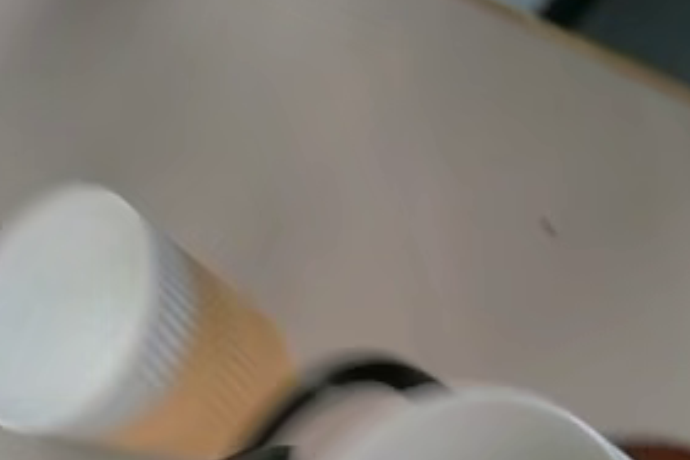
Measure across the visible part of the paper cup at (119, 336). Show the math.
Real span ≈ 6.3 cm
Opposite edges: (41, 435), (185, 255)
Span in the image = √((185 - 41)² + (435 - 255)²) = 231 px
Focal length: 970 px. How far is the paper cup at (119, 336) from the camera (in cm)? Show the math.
Distance from the camera = focal length · real span / span in the image = 970 · 6.3 / 231 = 26.5 cm
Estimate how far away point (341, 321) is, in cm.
31.0
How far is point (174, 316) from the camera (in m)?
0.267
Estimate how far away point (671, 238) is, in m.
0.269
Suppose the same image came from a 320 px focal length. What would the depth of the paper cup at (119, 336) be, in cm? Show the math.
Distance from the camera = focal length · real span / span in the image = 320 · 6.3 / 231 = 8.7 cm
